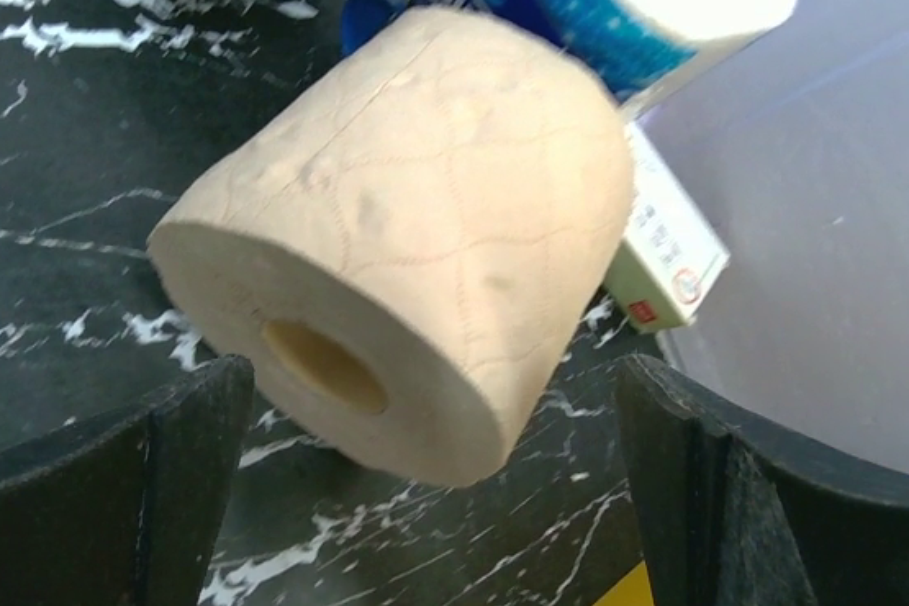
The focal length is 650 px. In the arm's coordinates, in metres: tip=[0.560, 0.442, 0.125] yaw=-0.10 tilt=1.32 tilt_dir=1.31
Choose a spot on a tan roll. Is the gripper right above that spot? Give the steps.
Tan roll: pixel (403, 248)
Where the gripper would land: (426, 369)
Gap right in the picture: about -0.014 m
Gap up in the picture: about 0.022 m
Picture right, in the arm's axes = (cos(yaw), sin(yaw)) = (cos(-0.10), sin(-0.10)) = (0.995, -0.100)
Picture up, in the arm's axes = (-sin(yaw), cos(yaw)) = (0.100, 0.995)
Move = gap right * picture right + gap up * picture up = -0.014 * (0.995, -0.100) + 0.022 * (0.100, 0.995) = (-0.012, 0.023) m
Goal = tip + move = (0.560, 0.442) + (-0.012, 0.023) = (0.548, 0.465) m
Length of the move = sqrt((-0.012)^2 + 0.023^2) = 0.026 m
Lined up (within 0.02 m)? 0.026 >= 0.02, so no
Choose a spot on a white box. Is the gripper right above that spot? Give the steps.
White box: pixel (672, 256)
Where the gripper would land: (426, 369)
Gap right in the picture: about 0.168 m
Gap up in the picture: about 0.095 m
Picture right, in the arm's axes = (cos(yaw), sin(yaw)) = (cos(-0.10), sin(-0.10)) = (0.995, -0.100)
Picture up, in the arm's axes = (-sin(yaw), cos(yaw)) = (0.100, 0.995)
Move = gap right * picture right + gap up * picture up = 0.168 * (0.995, -0.100) + 0.095 * (0.100, 0.995) = (0.177, 0.078) m
Goal = tip + move = (0.560, 0.442) + (0.177, 0.078) = (0.737, 0.520) m
Length of the move = sqrt(0.177^2 + 0.078^2) = 0.193 m
Lined up (within 0.02 m)? 0.193 >= 0.02, so no
